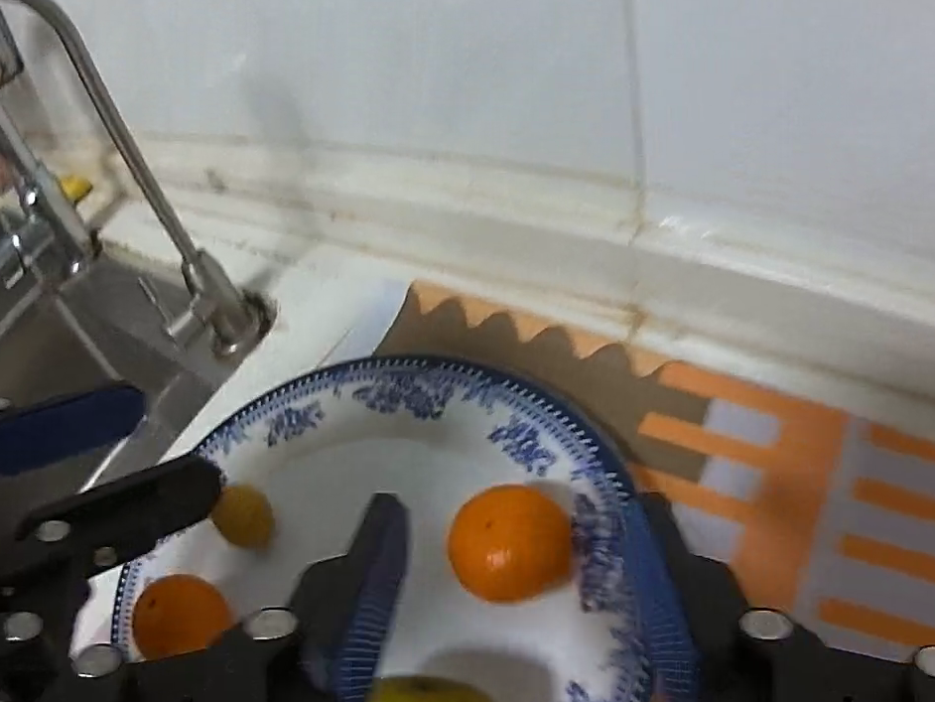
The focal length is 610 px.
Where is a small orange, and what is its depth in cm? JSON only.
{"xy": [509, 545], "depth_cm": 18.0}
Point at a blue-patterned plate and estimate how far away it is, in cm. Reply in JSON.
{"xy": [433, 433], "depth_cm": 24.5}
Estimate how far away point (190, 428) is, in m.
0.28
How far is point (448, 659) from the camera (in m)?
0.18
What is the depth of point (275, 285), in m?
0.35
